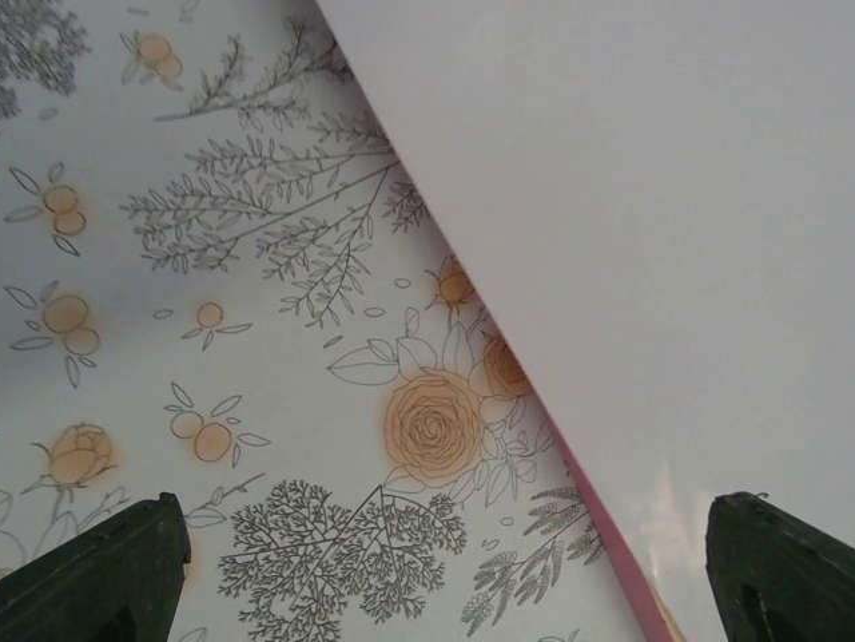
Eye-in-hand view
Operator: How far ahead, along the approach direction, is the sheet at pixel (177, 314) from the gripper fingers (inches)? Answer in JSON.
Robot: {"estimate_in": 4.0}
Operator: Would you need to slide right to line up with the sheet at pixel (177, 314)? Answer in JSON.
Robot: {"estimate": false}
